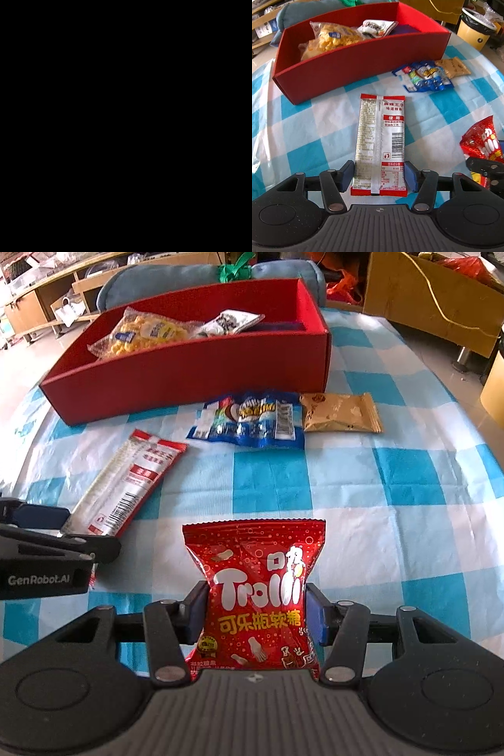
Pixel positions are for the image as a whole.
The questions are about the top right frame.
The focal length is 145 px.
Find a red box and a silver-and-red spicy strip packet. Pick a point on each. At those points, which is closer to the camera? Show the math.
Red box: at (349, 64), depth ~ 18.4 cm
Silver-and-red spicy strip packet: at (380, 143), depth ~ 16.2 cm
Comparison: 16.2 < 18.4
Answer: silver-and-red spicy strip packet
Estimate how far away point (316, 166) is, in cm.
16.9
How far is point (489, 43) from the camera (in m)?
0.857
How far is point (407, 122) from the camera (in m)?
0.194
